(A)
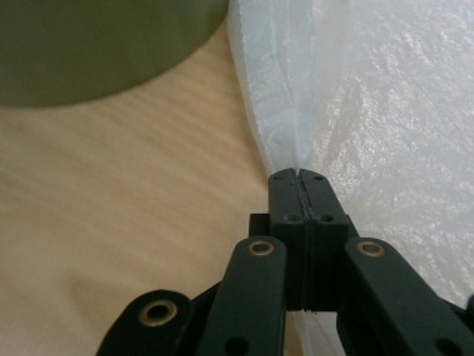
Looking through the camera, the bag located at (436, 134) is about 124 millimeters away.
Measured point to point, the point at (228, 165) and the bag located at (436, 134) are 85 millimeters apart.
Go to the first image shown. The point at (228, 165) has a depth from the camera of 128 millimeters.
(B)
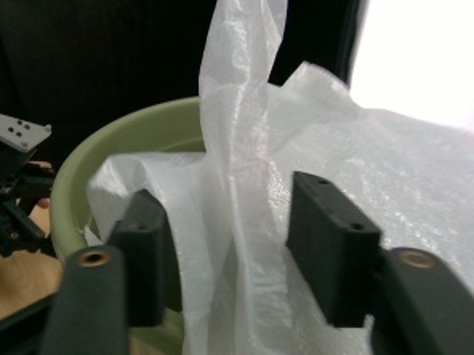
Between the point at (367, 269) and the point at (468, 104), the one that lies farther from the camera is the point at (468, 104).
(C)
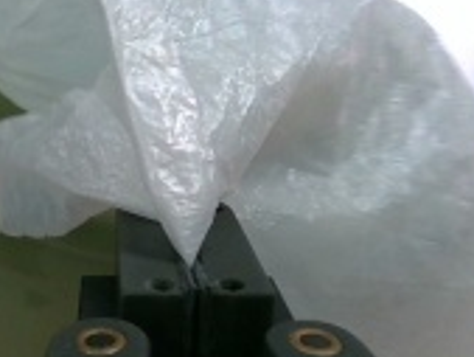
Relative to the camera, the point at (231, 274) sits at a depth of 83 millimeters.
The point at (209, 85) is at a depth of 116 millimeters.
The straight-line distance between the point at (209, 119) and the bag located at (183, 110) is 5 millimeters.
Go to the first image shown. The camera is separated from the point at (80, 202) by 125 millimeters.
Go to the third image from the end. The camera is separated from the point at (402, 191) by 110 millimeters.
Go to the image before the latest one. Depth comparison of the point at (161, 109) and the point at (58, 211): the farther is the point at (161, 109).
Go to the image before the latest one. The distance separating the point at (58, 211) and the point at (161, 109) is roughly 123 millimeters.
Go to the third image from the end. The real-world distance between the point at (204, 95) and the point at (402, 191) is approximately 92 millimeters.
